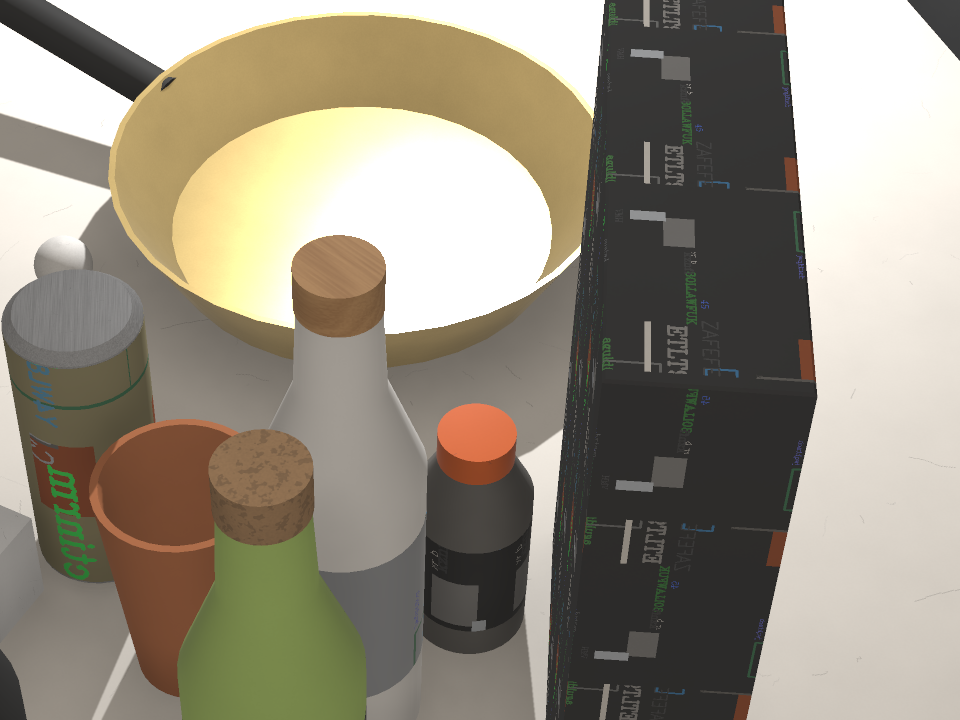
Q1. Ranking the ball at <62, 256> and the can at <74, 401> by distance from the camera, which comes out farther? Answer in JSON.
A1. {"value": "ball"}

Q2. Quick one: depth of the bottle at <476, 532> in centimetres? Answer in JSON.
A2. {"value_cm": 78.0}

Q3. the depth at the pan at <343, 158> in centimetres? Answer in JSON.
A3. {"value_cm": 104.5}

